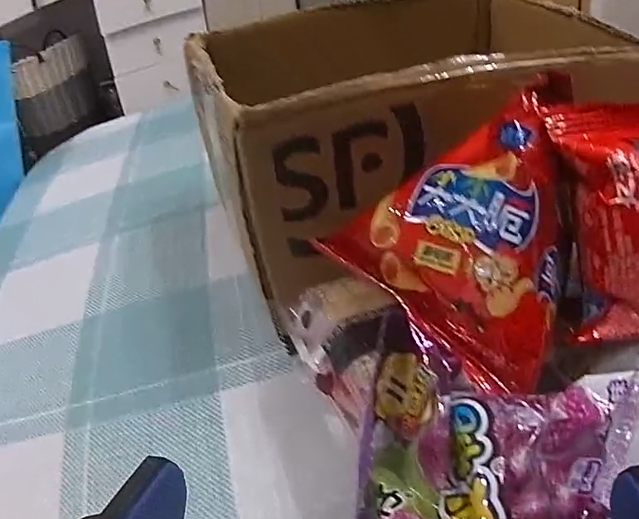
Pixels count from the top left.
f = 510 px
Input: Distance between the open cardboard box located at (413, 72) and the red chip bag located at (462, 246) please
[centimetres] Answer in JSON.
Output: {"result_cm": 6.3}
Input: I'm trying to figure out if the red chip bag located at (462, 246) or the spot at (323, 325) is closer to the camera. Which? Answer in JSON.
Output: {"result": "red chip bag located at (462, 246)"}
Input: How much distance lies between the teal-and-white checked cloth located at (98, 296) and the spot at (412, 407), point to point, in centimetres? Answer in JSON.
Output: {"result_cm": 21.3}
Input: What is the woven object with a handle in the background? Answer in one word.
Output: Basket
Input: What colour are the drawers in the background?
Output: White
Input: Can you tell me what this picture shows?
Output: Shiny red and purple snack packets sit by an open cardboard box on a table with a teal-and-white checked covering, with white drawers and a woven basket in the background.
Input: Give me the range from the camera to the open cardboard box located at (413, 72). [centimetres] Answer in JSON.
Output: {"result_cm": 15.9}
